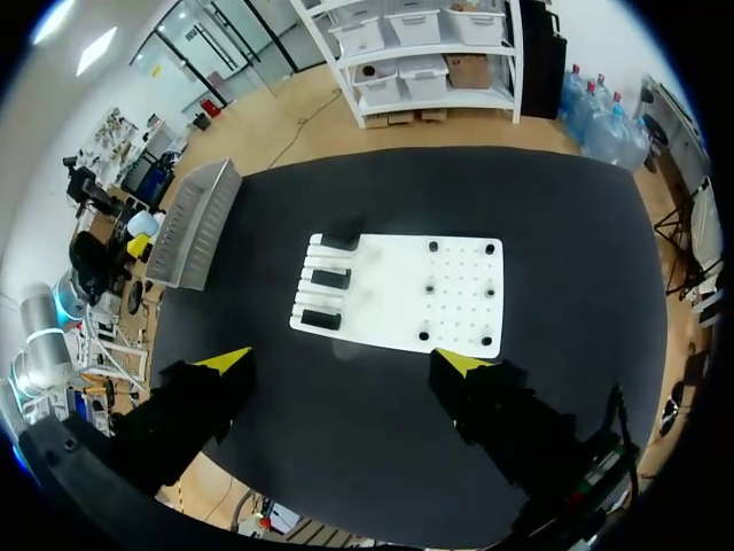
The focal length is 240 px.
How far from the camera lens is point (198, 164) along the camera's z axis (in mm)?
2496

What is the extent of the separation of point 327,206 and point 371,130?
1454mm

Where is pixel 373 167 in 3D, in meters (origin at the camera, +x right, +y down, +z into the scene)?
(0.039, -0.185, 0.419)

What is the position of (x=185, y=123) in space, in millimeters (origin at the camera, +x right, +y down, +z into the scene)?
(-2934, -2539, 2938)

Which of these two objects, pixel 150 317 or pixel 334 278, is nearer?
pixel 334 278

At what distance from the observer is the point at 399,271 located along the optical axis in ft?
1.07

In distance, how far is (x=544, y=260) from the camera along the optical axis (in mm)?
257

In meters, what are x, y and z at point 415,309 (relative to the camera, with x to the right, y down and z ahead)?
(0.081, 0.053, 0.301)

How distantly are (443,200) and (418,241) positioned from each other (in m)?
0.08

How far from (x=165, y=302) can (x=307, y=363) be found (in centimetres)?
48.9

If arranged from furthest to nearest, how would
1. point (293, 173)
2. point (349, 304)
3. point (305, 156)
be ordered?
point (305, 156)
point (293, 173)
point (349, 304)

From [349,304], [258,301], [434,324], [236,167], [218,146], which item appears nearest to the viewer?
[434,324]

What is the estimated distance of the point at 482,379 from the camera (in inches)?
2.62

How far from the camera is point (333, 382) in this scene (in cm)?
31.0

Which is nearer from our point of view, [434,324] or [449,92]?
[434,324]

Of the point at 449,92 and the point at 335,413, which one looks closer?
the point at 335,413

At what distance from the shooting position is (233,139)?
2.35 metres

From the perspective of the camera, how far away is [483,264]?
0.29 m

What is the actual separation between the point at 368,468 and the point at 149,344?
250.8cm

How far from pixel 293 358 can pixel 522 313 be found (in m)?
0.33

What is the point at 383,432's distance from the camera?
262mm

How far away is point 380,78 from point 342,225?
4.413ft

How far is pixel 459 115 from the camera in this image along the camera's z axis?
1.33 meters
